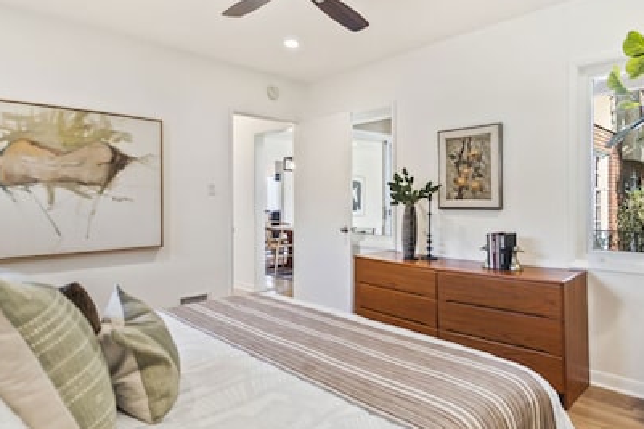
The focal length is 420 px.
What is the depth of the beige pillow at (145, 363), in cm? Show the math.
Opposite edges: (117, 285), (154, 424)
Actual size ≈ 41.0 cm
Apparent size = √((154 − 117)² + (424 − 285)²) = 144 px
Distance = focal length × actual size / apparent size = 420 × 41.0 / 144 = 119.6 cm
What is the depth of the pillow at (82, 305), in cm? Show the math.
Opposite edges: (64, 285), (100, 329)
Actual size ≈ 17.3 cm
Apparent size = √((100 − 64)² + (329 − 285)²) = 57 px
Distance = focal length × actual size / apparent size = 420 × 17.3 / 57 = 127.5 cm
